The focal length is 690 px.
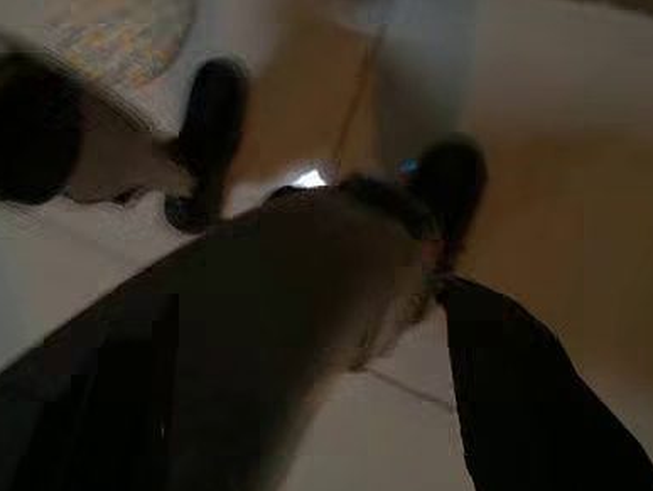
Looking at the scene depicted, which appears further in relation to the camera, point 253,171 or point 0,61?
point 253,171

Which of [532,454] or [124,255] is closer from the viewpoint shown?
[532,454]

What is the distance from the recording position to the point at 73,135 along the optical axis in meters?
0.387

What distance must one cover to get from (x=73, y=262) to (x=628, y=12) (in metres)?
0.622

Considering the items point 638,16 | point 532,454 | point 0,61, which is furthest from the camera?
point 638,16

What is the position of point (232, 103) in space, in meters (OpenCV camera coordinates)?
(-0.093, -0.138, 0.649)

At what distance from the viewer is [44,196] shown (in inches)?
14.91

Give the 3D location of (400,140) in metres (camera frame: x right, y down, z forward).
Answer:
(0.066, -0.097, 0.631)

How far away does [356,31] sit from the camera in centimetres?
63.0

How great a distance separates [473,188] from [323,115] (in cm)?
15.4

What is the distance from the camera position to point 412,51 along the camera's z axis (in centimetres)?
62.3

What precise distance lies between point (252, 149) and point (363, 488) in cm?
35.9

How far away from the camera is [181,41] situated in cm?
66.3

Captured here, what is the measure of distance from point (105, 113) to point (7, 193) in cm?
8.9

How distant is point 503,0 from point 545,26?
42 mm

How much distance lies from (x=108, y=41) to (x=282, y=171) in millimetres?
232

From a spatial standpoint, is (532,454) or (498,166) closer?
(532,454)

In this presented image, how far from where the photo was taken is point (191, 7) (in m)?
0.657

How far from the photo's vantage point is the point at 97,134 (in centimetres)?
41.1

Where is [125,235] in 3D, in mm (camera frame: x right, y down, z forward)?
(-230, -12, 759)

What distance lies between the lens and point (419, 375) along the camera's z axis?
0.679 meters

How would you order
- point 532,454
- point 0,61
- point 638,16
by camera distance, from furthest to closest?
point 638,16
point 0,61
point 532,454

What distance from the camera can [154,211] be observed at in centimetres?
72.7
